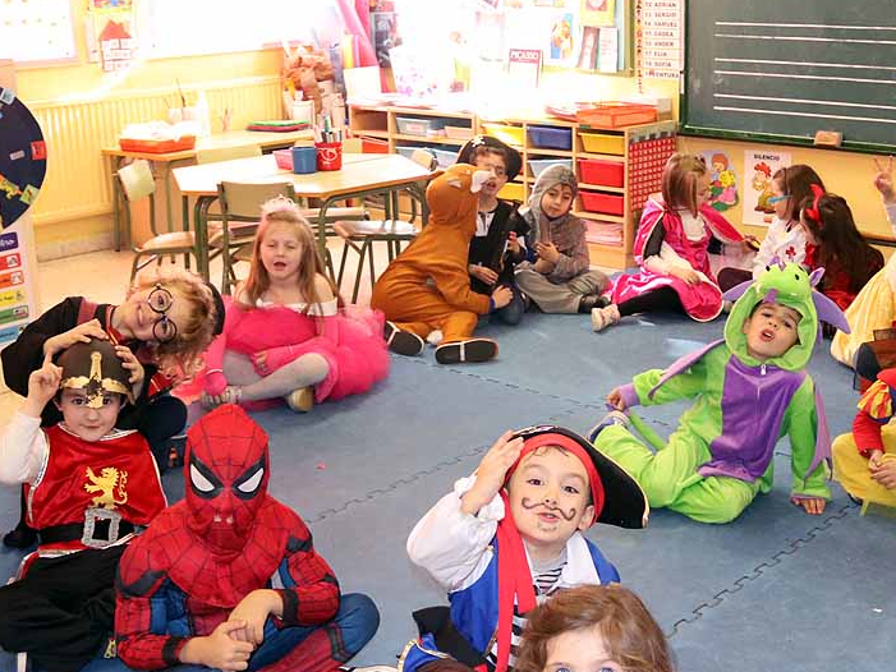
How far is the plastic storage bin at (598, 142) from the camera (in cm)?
718.8
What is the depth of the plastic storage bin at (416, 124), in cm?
816.8
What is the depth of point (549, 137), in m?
7.434
